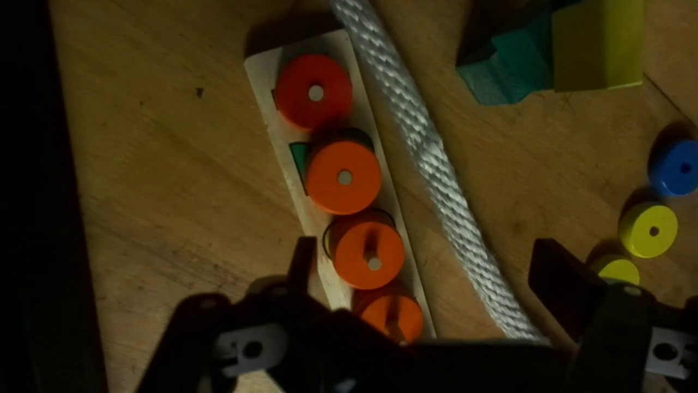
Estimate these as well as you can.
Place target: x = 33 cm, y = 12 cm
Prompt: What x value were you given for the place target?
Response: The x value for the place target is 33 cm.

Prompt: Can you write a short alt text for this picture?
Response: A robot gripper hovers over a wooden surface with a peg toy, a pale braided rope and some colourful blocks.

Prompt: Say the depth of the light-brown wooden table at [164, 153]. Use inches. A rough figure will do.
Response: About 8 in

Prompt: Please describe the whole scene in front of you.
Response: I'm looking down at a brown wooden surface, with the dark jaws of a gripper at the bottom of my view. A pale board holds a row of red and orange round pieces on pegs, and a whitish braided rope runs alongside it. Green and yellow blocks sit at the top right, with small blue and yellow discs below them.

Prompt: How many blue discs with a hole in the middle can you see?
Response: Just one.

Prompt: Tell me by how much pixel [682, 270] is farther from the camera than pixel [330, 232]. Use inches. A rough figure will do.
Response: About 3 in

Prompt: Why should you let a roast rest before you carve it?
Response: Resting lets the juices settle back into the meat, so less runs out when it's cut.

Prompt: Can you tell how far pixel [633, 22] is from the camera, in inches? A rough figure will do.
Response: About 5 in

